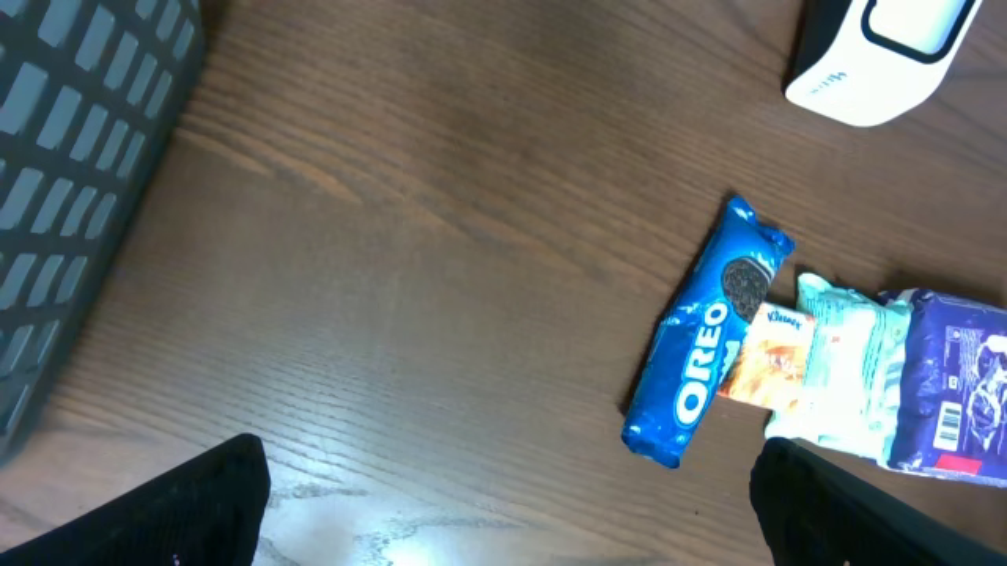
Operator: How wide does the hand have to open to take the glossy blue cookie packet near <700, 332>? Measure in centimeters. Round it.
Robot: 5
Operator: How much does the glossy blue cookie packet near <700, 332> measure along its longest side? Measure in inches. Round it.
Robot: 7
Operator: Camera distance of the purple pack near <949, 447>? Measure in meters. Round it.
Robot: 0.35
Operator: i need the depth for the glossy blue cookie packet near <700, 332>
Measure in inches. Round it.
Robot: 14
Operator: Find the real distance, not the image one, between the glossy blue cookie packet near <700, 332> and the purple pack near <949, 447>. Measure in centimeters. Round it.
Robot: 19
